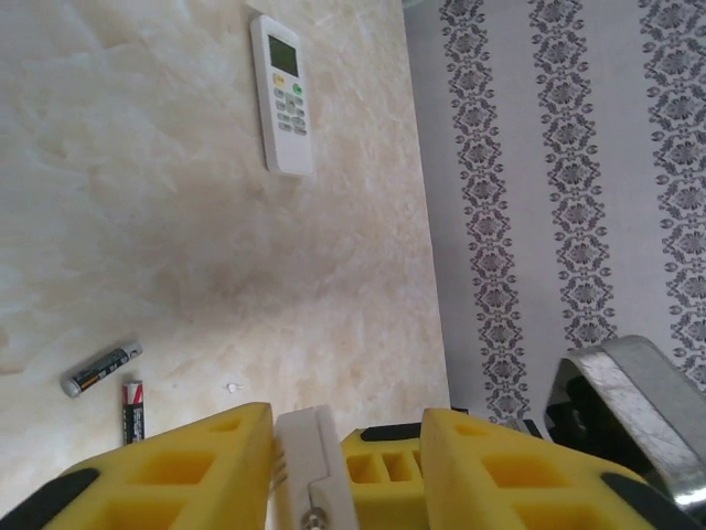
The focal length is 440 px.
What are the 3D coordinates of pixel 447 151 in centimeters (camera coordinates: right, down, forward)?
(17.2, -19.8, 73.5)

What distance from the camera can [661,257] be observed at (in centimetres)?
59.4

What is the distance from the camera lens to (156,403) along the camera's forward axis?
0.854 feet

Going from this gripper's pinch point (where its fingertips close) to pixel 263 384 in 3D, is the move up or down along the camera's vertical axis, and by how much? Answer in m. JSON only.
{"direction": "down", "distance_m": 0.056}

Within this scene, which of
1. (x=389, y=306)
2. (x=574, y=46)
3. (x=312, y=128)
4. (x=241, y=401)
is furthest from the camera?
(x=574, y=46)

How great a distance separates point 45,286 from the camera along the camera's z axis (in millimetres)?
215

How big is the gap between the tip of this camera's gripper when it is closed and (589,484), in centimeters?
4.7

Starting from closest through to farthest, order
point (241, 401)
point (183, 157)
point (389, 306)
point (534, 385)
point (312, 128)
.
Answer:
point (183, 157) → point (241, 401) → point (312, 128) → point (389, 306) → point (534, 385)

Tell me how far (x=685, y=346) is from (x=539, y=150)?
341 mm

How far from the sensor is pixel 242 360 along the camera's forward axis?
0.32 m

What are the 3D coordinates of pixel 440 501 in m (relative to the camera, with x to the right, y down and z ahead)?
(0.018, 0.043, 0.080)

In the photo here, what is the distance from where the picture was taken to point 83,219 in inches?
9.19

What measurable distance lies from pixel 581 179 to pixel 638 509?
67.8cm

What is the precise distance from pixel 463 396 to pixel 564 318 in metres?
0.22

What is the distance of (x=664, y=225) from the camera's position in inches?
23.17

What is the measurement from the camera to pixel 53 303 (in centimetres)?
21.7

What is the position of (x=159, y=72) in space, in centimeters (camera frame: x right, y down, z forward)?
(-12.2, -12.9, 28.3)

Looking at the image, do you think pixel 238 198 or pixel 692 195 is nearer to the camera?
pixel 238 198

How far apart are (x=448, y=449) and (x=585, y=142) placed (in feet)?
2.24

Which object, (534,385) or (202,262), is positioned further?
(534,385)

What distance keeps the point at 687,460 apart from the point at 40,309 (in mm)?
256

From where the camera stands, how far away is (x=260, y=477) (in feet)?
0.27

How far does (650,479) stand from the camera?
0.330 feet

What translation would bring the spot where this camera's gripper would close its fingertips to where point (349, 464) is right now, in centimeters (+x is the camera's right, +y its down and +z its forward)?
(0.0, 3.6, 6.2)

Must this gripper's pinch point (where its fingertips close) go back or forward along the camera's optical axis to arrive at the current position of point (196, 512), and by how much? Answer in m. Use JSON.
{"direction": "back", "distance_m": 0.040}

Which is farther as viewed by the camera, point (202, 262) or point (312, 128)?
point (312, 128)

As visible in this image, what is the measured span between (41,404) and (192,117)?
0.657ft
